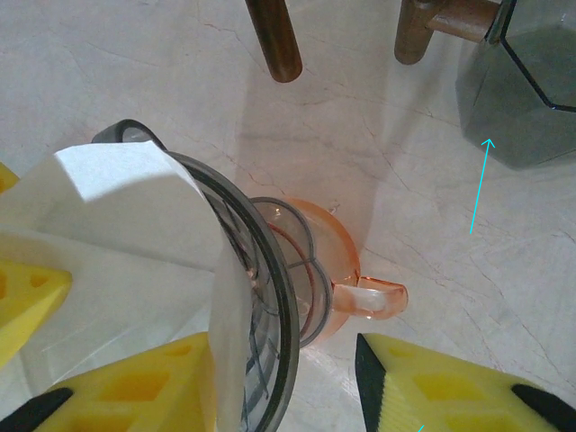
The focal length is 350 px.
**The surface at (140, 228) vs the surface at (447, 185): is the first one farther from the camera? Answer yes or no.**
no

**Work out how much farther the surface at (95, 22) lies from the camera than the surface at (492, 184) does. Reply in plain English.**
The depth of the surface at (95, 22) exceeds that of the surface at (492, 184) by 100 millimeters.

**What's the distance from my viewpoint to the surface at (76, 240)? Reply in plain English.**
The picture puts the surface at (76, 240) at a depth of 128 millimeters.

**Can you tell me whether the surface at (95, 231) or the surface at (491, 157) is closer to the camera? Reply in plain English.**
Comparing the surface at (95, 231) and the surface at (491, 157), the smaller distance from the camera belongs to the surface at (95, 231).

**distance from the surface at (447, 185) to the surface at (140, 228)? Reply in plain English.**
Measured in 3D, the distance from the surface at (447, 185) to the surface at (140, 228) is 191 millimeters.

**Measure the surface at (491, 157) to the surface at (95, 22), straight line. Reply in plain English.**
Taking depth into account, the surface at (491, 157) and the surface at (95, 22) are 352 millimeters apart.

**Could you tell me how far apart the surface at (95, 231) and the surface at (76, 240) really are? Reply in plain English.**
The real-world distance between the surface at (95, 231) and the surface at (76, 240) is approximately 8 millimeters.

